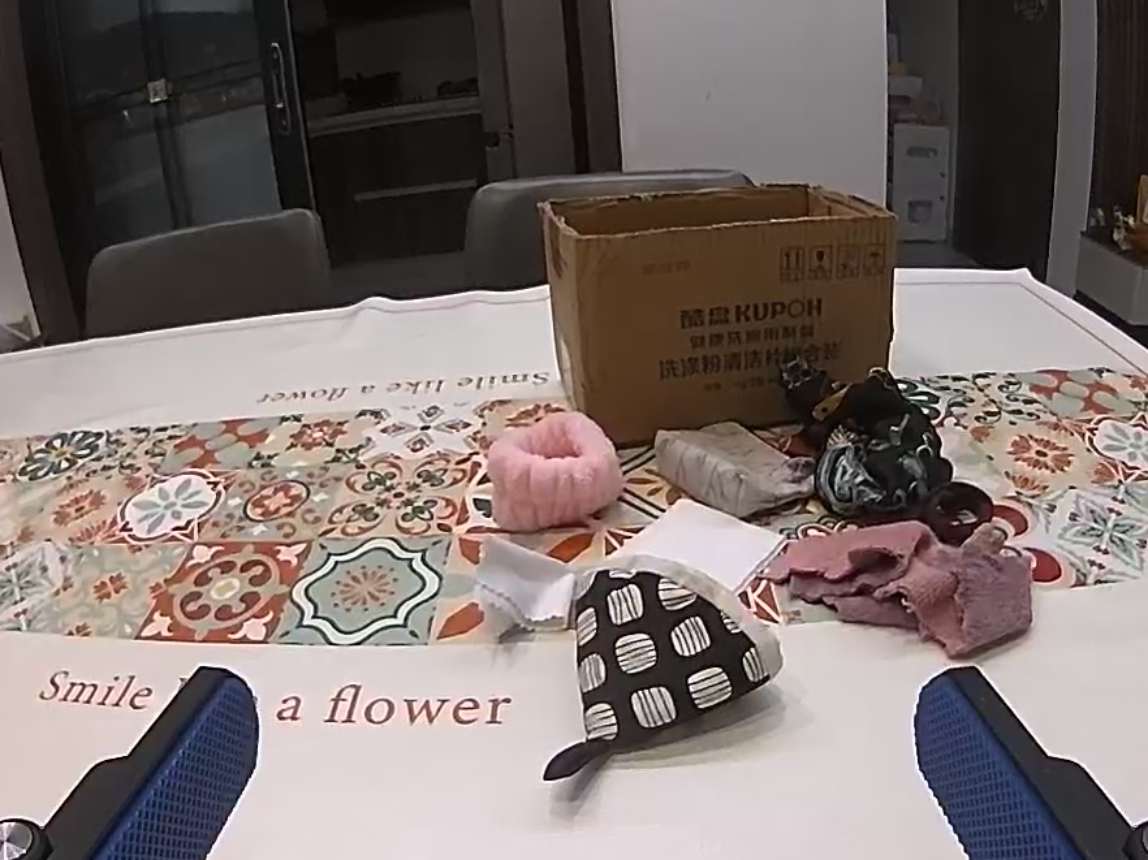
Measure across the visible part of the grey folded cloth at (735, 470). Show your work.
Actual span ~ 9.9 cm
Opposite edges: (660, 433), (797, 502)
Span in pixels = sqrt((797 - 660)**2 + (502 - 433)**2) = 153 px
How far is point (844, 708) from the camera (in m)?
0.338
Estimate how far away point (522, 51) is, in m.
1.691
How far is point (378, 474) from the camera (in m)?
0.557
